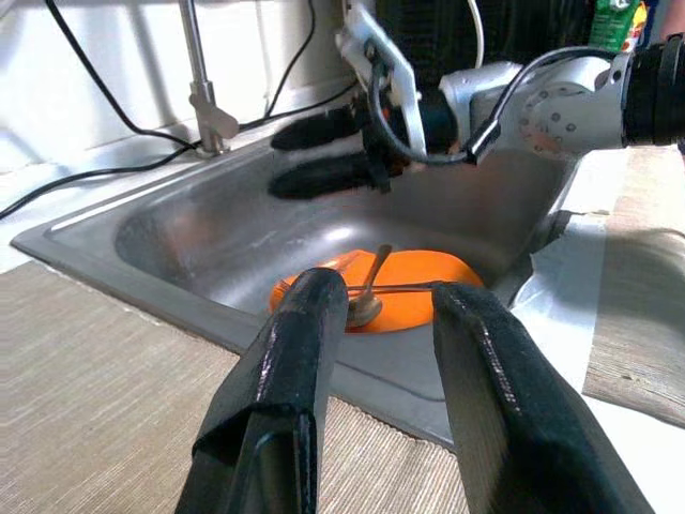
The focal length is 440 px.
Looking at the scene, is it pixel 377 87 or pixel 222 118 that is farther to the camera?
pixel 222 118

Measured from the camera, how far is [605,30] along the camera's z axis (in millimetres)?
683

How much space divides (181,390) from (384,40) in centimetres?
23.9

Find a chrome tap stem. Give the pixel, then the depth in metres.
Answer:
[204,94], 0.524 metres

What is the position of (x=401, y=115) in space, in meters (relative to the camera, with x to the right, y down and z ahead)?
(0.040, -0.100, 0.293)

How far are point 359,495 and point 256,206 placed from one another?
1.506 ft

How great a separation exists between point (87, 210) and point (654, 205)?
1.680 feet

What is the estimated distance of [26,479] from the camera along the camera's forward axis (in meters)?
0.175

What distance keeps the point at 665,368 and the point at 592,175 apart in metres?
0.272

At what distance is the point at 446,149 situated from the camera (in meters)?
0.324

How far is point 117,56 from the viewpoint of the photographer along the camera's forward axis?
0.484 meters

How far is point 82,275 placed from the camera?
0.317m

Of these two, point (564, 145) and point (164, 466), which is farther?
point (564, 145)

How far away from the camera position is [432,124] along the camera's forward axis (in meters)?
0.308

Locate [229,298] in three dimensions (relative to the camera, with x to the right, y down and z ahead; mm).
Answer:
(-138, 45, 515)

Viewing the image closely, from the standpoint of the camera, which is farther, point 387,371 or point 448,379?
point 387,371

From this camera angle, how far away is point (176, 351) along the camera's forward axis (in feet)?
0.782

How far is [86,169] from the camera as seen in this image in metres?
0.473
